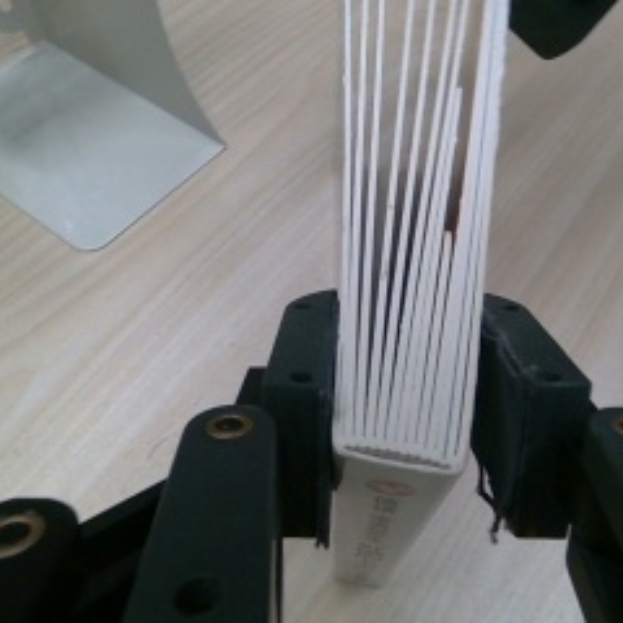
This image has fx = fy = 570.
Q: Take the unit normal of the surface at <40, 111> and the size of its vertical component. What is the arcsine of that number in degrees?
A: 90 degrees.
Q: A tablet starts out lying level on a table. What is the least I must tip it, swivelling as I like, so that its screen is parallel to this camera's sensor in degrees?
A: 31 degrees.
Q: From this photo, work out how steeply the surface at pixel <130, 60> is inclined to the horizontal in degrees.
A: 87 degrees.
